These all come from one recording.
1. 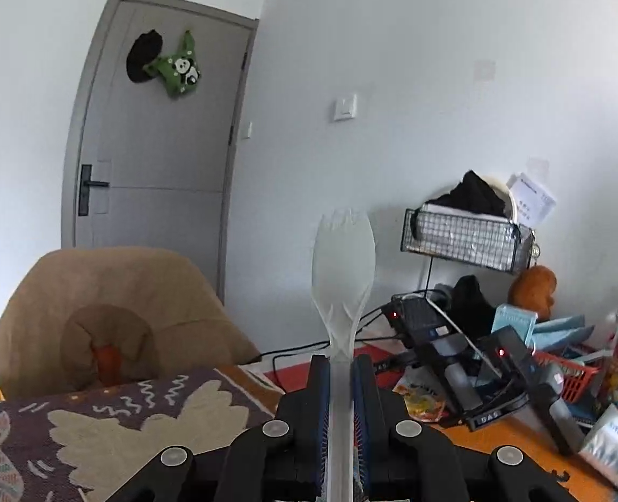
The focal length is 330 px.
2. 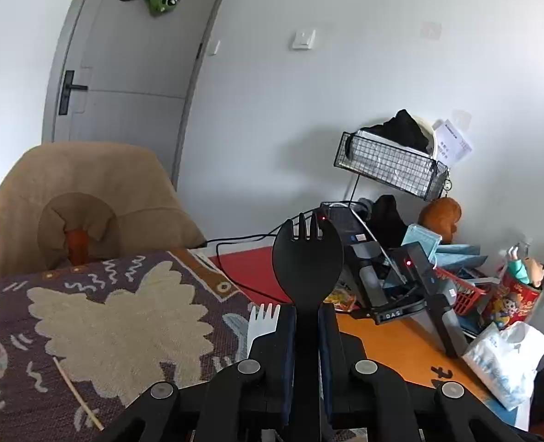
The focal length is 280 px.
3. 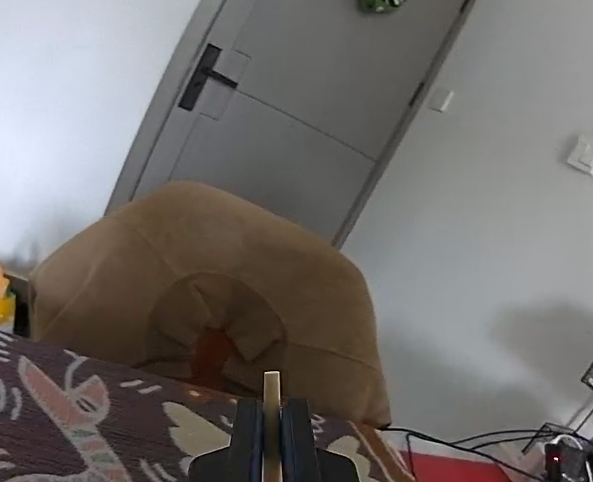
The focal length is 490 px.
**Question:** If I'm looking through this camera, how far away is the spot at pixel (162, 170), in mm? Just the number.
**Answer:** 1623

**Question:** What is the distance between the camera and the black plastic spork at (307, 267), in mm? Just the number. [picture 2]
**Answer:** 123

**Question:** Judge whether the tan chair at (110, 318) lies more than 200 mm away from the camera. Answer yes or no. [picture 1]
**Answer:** yes

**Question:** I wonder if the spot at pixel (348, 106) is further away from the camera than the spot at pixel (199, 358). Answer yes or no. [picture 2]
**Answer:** yes

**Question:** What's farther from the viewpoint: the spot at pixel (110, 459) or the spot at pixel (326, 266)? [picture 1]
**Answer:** spot at pixel (110, 459)

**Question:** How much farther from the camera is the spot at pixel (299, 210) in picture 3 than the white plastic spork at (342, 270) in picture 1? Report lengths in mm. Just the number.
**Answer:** 1714

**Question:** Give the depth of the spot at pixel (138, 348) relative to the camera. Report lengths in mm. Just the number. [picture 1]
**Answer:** 544

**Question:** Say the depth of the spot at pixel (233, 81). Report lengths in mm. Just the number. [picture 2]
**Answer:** 1242

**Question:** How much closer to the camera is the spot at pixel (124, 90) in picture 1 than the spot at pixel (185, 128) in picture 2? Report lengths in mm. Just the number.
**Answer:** 361

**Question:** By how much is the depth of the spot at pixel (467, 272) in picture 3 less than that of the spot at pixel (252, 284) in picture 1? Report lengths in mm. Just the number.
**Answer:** 224

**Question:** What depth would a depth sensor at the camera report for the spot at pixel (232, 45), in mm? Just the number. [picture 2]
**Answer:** 1245

